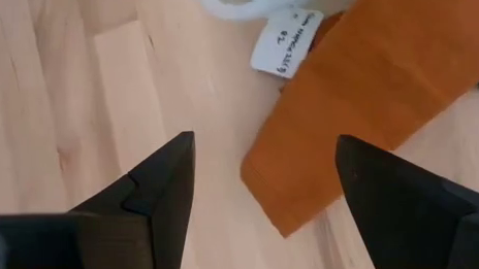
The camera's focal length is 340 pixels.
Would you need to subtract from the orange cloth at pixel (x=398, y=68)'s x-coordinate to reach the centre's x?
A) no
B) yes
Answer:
B)
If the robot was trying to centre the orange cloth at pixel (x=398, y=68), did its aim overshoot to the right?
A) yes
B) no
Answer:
B)
